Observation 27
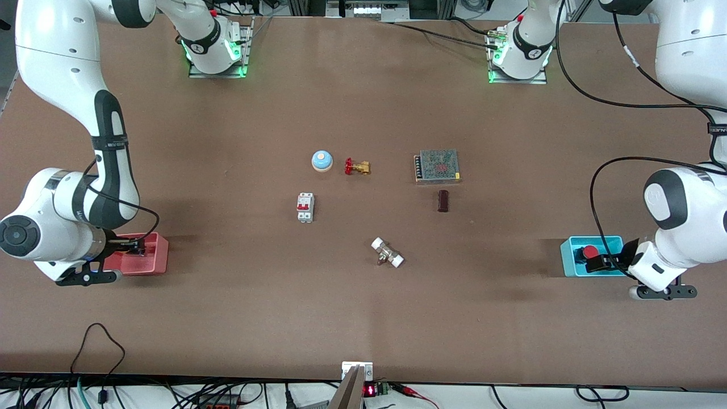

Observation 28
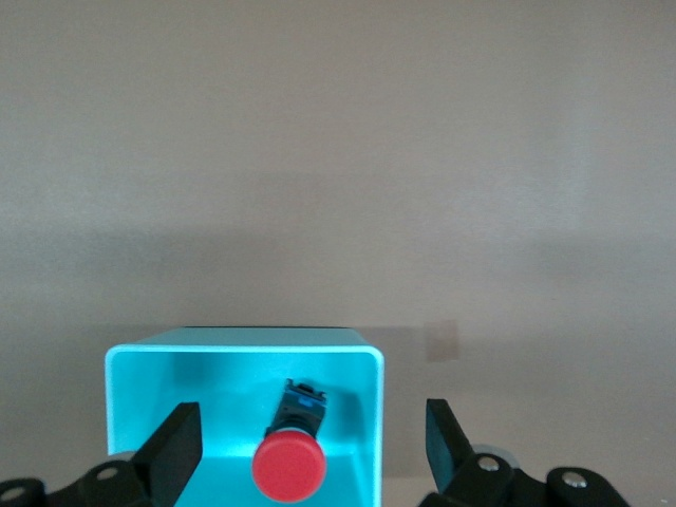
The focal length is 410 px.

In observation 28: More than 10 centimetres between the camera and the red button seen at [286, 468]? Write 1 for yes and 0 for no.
1

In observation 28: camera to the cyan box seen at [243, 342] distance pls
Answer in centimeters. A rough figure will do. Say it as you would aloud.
Twenty-two centimetres

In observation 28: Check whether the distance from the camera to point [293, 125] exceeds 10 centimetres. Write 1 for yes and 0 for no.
1

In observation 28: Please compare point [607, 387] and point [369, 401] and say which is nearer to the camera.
Point [369, 401]

